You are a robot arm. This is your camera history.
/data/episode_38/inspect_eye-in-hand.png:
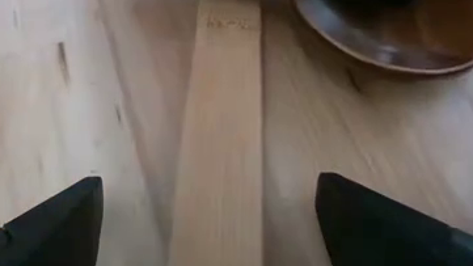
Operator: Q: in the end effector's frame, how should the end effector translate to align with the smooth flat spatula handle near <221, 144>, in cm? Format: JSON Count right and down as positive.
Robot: {"right_cm": 0.2, "down_cm": -0.9}
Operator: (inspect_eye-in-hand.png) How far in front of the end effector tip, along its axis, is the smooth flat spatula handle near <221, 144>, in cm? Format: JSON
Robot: {"estimate_cm": 1.2}
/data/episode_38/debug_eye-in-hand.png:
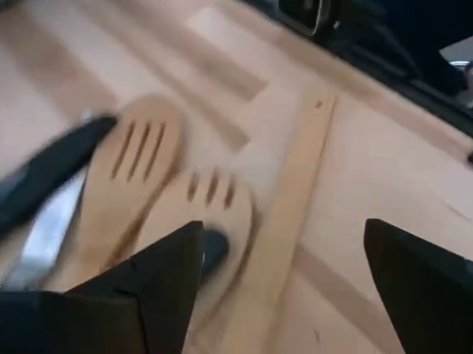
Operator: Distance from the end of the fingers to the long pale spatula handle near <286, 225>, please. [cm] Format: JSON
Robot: {"estimate_cm": 8.3}
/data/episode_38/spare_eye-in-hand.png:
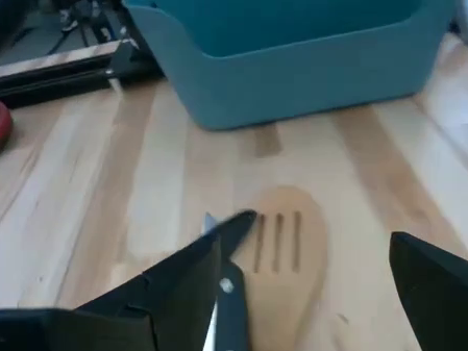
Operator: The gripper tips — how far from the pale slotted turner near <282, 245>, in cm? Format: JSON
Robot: {"estimate_cm": 11.5}
